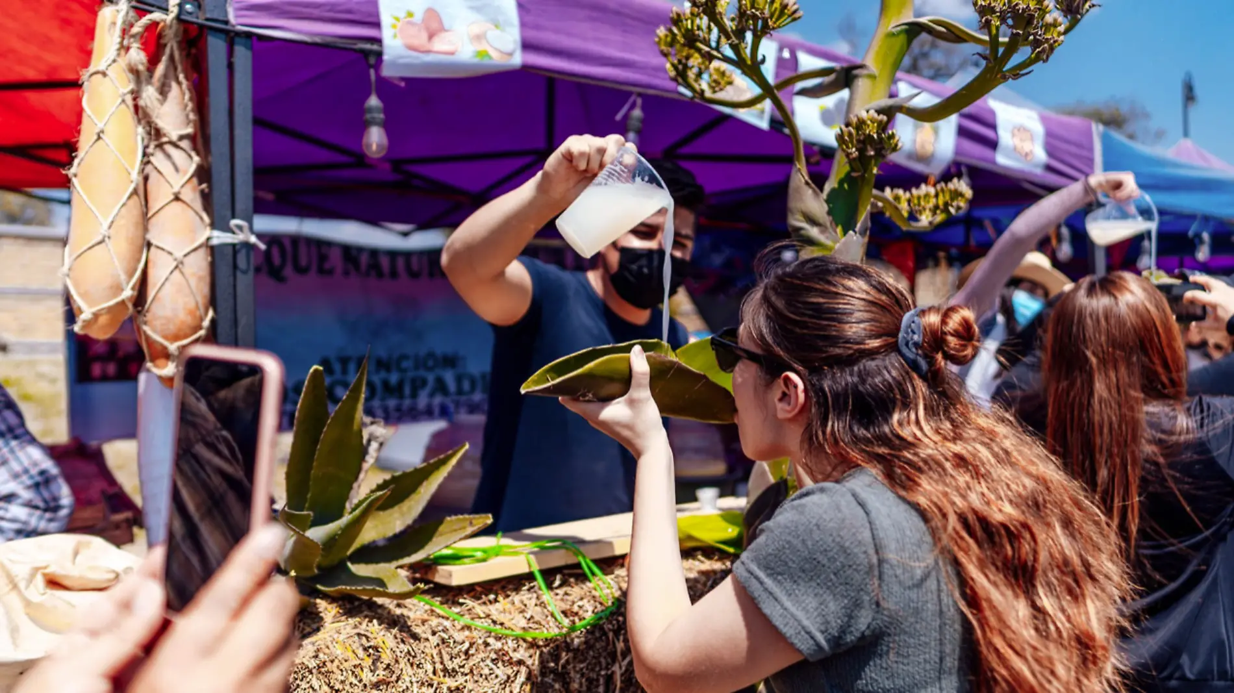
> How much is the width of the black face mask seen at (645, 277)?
about 0.12 m
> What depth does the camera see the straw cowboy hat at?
about 2.83 m
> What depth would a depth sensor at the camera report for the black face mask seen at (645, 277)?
about 1.55 m
